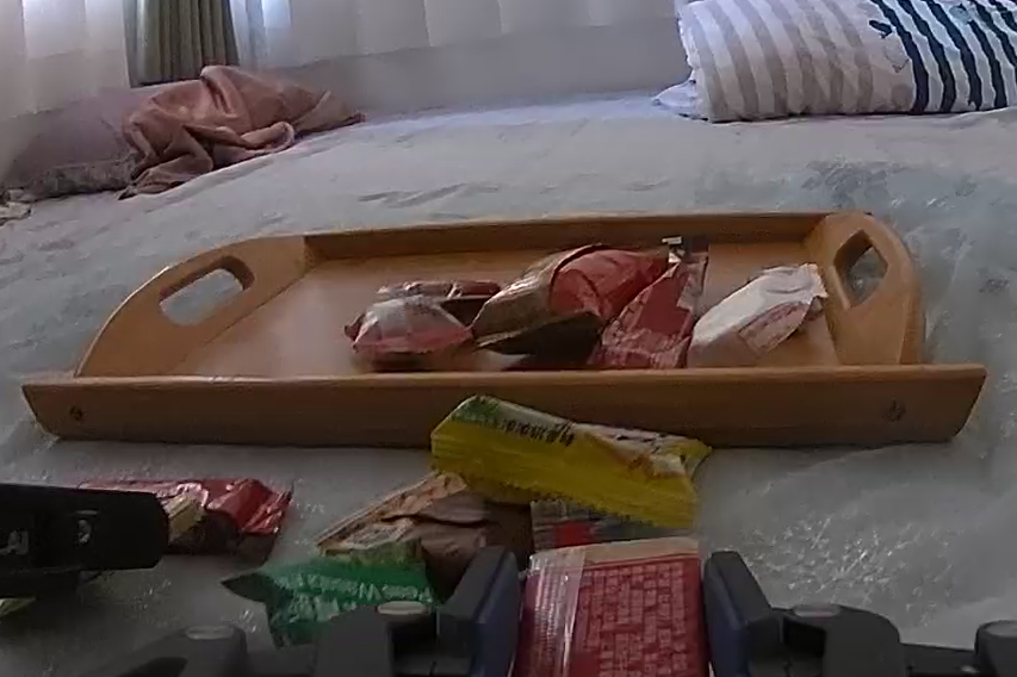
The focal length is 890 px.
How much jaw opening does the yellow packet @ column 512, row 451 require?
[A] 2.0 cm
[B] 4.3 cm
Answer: [A]
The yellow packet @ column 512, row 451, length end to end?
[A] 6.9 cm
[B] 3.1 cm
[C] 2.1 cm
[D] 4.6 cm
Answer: [A]
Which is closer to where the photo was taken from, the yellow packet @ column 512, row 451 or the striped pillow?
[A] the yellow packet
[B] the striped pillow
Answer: [A]
